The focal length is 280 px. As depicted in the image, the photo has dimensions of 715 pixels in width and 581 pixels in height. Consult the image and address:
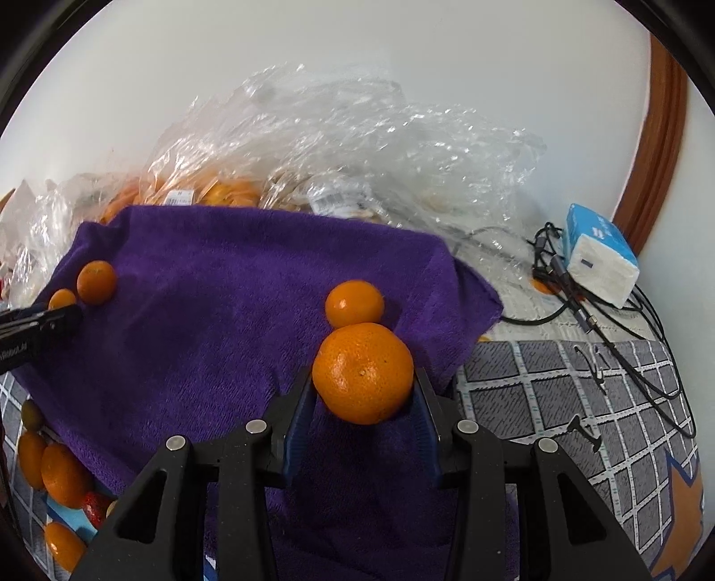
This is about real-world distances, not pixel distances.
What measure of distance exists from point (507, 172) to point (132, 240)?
1.278 ft

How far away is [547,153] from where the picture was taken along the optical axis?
10.66 inches

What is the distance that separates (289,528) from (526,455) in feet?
0.312

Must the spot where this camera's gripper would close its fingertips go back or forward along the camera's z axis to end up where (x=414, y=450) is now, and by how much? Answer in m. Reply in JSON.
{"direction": "back", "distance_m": 0.020}

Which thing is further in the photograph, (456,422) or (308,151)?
(308,151)

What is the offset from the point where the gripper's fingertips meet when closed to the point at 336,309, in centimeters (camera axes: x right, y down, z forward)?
(-1.5, -3.4, 2.1)

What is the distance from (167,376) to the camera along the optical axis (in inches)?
4.99

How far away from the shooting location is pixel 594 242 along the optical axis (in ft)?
0.662

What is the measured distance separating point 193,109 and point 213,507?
1.129ft

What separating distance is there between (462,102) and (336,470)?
1.201 ft

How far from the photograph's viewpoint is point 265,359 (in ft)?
0.472

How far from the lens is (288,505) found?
91 mm

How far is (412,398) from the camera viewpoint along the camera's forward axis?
0.105 m

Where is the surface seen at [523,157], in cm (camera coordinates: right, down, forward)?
(16.8, -15.3, 22.2)

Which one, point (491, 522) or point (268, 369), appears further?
point (268, 369)

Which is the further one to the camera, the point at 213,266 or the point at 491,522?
the point at 213,266

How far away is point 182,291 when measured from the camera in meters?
0.173

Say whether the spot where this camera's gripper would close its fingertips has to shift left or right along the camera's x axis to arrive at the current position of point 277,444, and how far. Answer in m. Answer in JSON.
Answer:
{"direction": "left", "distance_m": 0.026}

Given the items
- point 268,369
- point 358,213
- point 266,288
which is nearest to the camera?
point 268,369

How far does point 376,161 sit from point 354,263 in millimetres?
115

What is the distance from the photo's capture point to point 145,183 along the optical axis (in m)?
0.242

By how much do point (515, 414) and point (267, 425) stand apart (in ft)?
0.433

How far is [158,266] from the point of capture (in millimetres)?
190

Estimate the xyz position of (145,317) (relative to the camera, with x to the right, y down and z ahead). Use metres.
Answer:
(-0.156, 0.009, 0.152)

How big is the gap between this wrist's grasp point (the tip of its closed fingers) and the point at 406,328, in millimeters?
42

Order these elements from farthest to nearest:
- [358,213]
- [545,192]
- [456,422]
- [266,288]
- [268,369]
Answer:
[545,192], [358,213], [266,288], [268,369], [456,422]

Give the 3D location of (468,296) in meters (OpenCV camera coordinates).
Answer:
(0.072, -0.005, 0.181)
